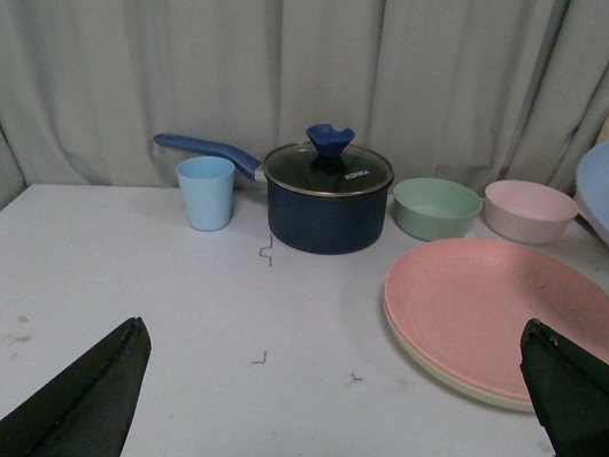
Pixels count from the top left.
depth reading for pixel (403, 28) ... 565 mm
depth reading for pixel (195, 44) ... 580 mm
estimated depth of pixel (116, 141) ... 660 mm
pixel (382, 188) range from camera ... 557 mm
